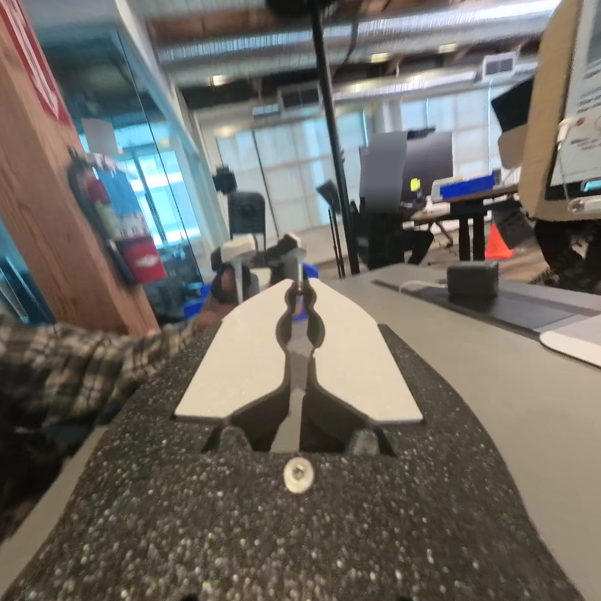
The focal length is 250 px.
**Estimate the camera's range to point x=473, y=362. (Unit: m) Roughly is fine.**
~0.30 m

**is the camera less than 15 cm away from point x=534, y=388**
no

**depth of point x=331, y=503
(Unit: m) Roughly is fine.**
~0.05 m

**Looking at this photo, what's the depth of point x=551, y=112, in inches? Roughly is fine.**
~11 in

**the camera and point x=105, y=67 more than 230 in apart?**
no

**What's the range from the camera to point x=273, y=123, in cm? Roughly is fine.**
~468 cm

